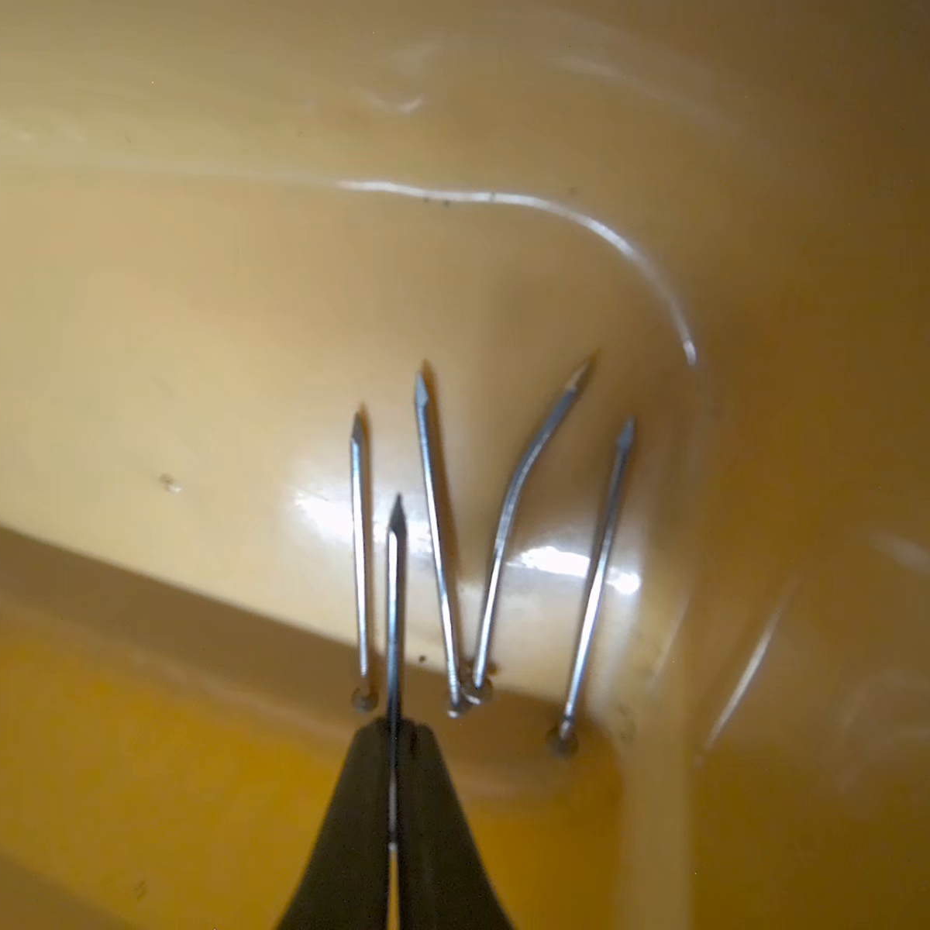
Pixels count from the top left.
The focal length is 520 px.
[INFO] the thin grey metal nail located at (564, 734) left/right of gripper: right
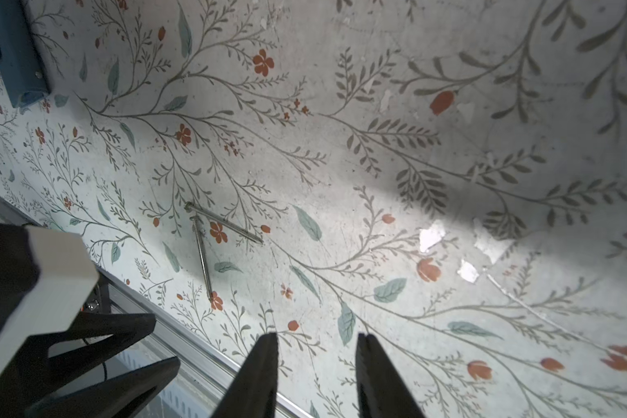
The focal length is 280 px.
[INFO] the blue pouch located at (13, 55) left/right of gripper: left
